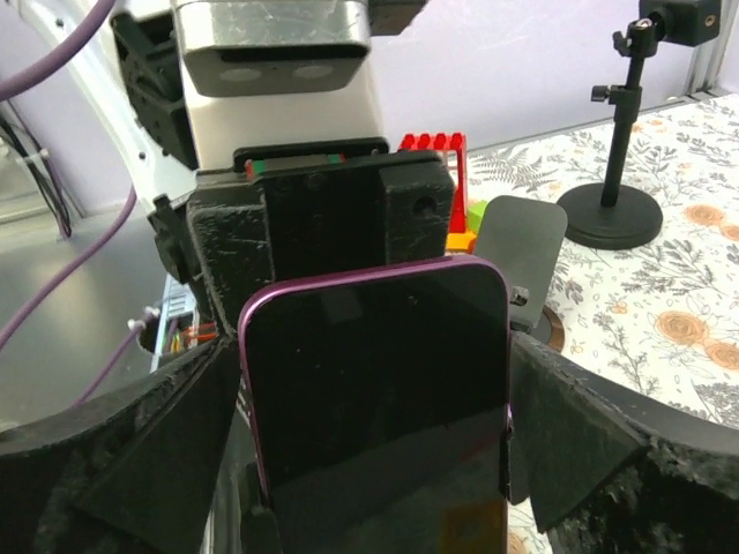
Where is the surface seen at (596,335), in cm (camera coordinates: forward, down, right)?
(43.9, 5.2, 20.1)

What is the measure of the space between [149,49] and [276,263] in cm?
16.2

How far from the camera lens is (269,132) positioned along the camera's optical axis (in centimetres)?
15.1

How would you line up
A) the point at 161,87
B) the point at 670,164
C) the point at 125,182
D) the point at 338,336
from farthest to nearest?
1. the point at 125,182
2. the point at 670,164
3. the point at 161,87
4. the point at 338,336

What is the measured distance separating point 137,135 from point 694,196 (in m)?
0.583

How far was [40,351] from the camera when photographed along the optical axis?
0.535 metres

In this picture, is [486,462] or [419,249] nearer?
[486,462]

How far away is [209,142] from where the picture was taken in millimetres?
149

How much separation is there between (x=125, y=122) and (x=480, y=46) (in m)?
0.530

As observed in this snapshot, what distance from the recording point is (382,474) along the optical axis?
127 millimetres

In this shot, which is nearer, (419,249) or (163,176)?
(419,249)

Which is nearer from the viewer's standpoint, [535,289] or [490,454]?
[490,454]

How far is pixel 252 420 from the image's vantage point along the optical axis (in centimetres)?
12.1

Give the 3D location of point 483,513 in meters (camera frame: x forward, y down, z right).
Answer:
(0.137, 0.065, 0.031)

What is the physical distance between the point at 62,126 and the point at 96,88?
1.157 ft

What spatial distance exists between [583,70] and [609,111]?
0.096 meters

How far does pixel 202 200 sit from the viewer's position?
138mm

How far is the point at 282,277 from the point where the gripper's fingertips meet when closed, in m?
0.040

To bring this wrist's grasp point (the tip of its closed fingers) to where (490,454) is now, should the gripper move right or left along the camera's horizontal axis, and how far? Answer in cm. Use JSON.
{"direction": "right", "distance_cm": 3.3}

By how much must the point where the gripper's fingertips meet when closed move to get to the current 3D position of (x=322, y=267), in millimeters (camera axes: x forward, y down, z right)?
(21, -23, -16)

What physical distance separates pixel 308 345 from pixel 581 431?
6.1 cm

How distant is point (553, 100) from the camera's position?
80.1cm

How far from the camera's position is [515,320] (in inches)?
15.19

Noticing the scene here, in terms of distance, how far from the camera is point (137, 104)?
26.6cm

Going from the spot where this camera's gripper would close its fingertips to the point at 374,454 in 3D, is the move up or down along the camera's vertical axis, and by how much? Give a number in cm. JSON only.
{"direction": "down", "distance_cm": 2.5}

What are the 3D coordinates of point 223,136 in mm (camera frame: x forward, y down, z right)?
(149, -42, -43)

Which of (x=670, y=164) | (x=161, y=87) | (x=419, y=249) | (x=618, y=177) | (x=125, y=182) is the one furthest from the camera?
(x=125, y=182)
